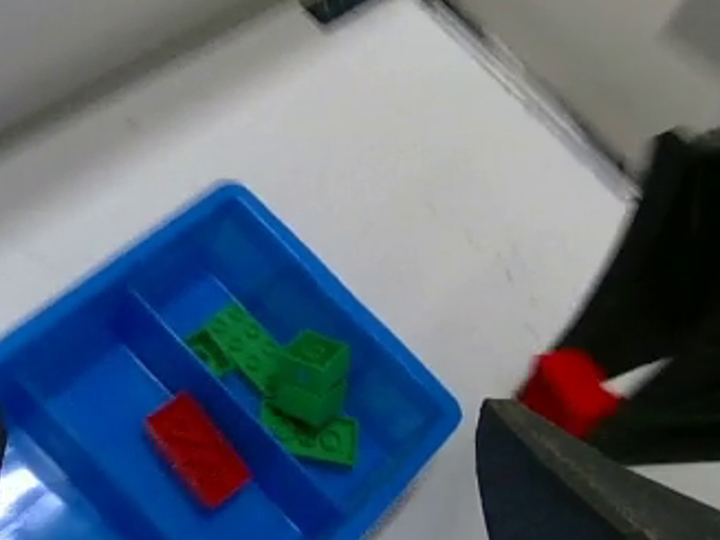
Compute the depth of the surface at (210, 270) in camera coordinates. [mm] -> It's 574 mm away.
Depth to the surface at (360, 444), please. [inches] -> Roughly 21.9 in from the viewpoint.
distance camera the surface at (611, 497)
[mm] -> It's roughly 99 mm from the lens.
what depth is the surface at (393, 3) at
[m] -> The camera is 0.800 m from the surface at (393, 3).
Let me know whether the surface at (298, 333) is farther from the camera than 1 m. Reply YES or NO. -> NO.
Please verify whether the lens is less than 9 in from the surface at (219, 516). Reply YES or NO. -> NO.
